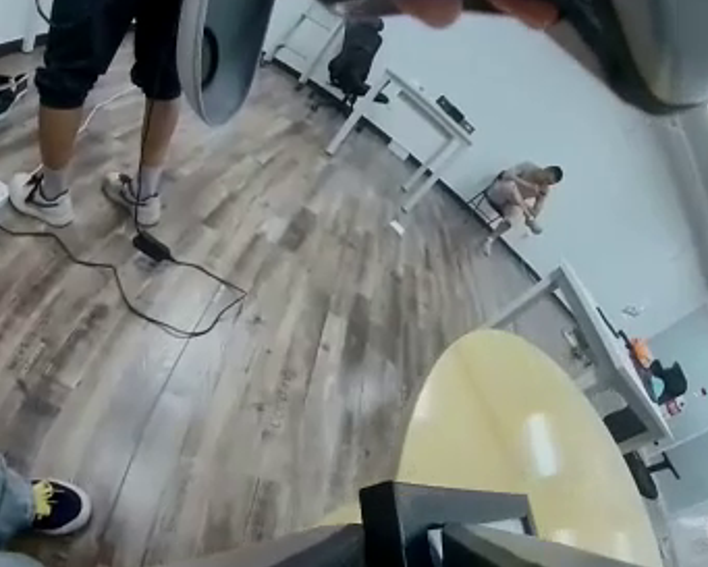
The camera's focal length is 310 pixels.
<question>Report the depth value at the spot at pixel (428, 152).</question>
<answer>It's about 13.0 feet away.</answer>
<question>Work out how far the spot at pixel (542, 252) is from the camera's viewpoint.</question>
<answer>Depth: 14.2 feet.</answer>
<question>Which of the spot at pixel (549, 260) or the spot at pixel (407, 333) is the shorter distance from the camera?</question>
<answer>The spot at pixel (407, 333), by the look of it.</answer>
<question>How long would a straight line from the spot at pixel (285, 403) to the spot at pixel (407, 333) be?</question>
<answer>Roughly 2.6 feet in a straight line.</answer>
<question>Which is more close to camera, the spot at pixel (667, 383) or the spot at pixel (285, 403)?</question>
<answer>It's the spot at pixel (285, 403).</answer>
